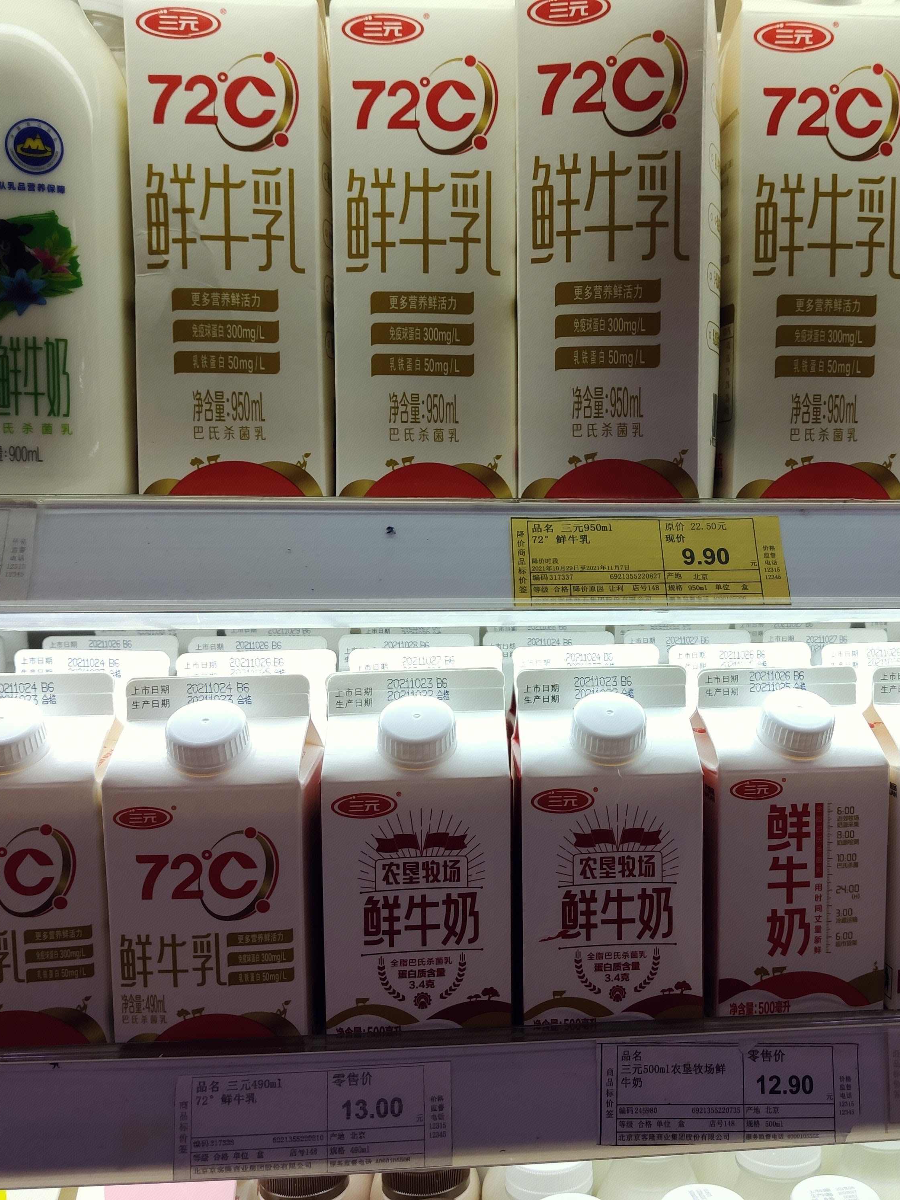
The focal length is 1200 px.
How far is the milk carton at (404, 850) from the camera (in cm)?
49.2
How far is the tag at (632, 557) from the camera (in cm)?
44.2
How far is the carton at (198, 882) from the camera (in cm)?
48.1
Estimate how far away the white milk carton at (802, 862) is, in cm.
51.2
